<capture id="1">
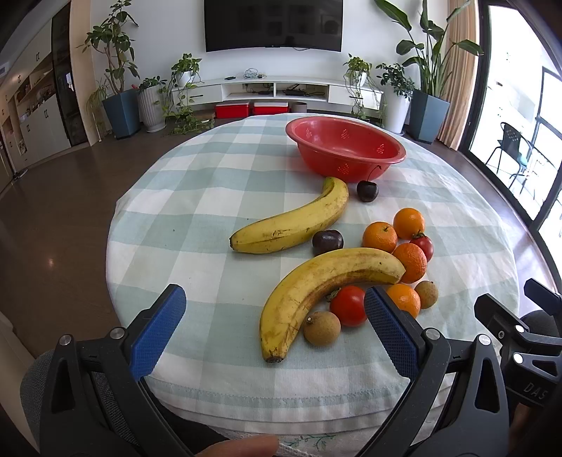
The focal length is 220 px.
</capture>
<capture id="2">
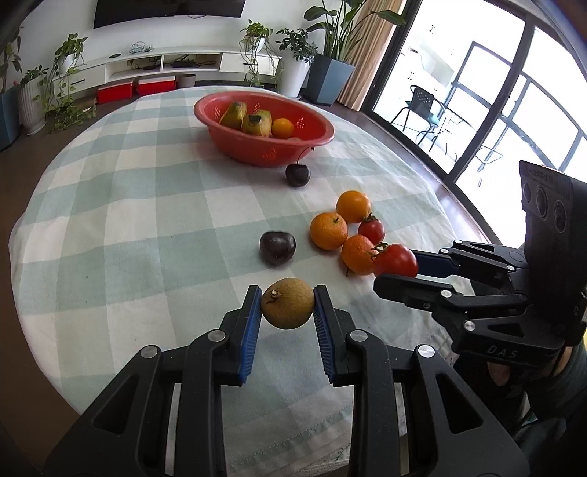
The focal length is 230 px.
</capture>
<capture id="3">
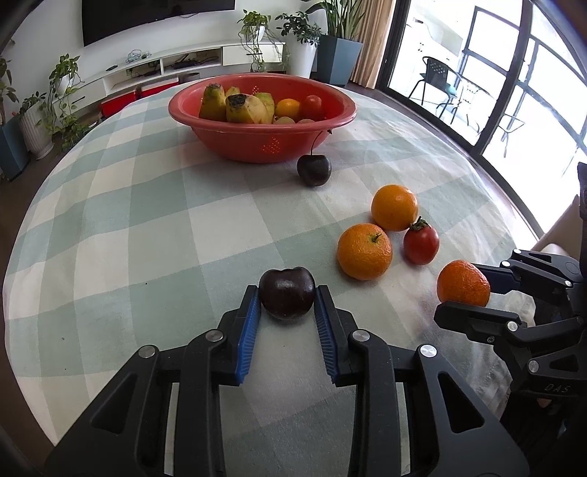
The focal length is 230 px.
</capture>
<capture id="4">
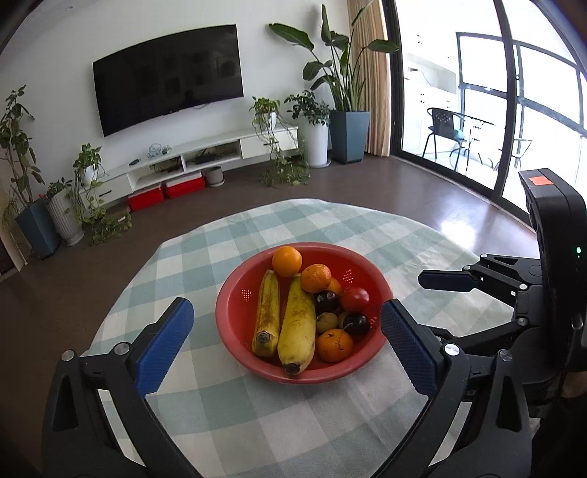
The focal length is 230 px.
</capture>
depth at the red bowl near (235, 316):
24.0 centimetres
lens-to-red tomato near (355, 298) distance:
22.5 centimetres
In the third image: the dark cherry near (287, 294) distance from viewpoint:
10.9 centimetres
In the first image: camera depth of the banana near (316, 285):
15.9 centimetres
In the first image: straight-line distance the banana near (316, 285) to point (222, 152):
30.0 centimetres
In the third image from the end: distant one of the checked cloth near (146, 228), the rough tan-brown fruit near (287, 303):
The checked cloth
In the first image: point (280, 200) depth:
27.3 centimetres
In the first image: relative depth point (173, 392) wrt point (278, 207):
-15.5 centimetres
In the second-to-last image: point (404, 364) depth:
6.4 centimetres
